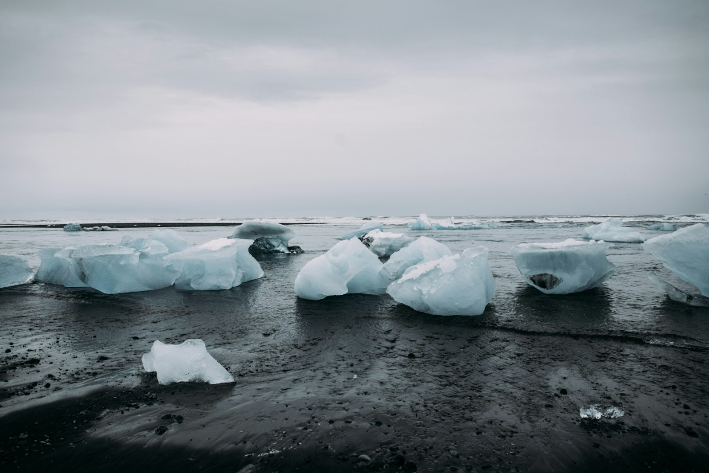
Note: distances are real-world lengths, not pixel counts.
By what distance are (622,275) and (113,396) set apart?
22.0 feet

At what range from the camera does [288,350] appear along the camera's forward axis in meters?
2.73

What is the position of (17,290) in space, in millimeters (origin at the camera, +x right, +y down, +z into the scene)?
(-4737, 761, 5047)

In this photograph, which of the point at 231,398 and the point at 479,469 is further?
the point at 231,398

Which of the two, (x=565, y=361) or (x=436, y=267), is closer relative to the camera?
(x=565, y=361)

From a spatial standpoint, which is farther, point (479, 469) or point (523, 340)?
point (523, 340)

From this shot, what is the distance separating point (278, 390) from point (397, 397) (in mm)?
685

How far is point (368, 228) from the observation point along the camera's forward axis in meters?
14.0

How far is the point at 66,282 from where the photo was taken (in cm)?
539

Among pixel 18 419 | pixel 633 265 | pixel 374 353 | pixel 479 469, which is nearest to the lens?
pixel 479 469

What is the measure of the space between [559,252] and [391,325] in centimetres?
265

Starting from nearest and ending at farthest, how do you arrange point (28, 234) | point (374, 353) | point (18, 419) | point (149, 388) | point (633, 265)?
point (18, 419), point (149, 388), point (374, 353), point (633, 265), point (28, 234)

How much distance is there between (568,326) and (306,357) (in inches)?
91.7

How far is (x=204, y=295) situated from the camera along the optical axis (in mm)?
4840

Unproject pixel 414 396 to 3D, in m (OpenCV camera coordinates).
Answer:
(0.33, 0.89, 1.99)

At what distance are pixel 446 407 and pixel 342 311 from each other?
209cm

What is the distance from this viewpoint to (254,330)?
128 inches

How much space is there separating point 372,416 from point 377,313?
6.48 ft

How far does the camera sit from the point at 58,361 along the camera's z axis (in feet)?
8.23

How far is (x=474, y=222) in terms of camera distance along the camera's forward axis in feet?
83.7

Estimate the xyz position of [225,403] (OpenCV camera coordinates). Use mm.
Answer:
(-693, 899, 1930)

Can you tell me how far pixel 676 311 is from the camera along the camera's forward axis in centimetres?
360

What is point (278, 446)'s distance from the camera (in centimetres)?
158
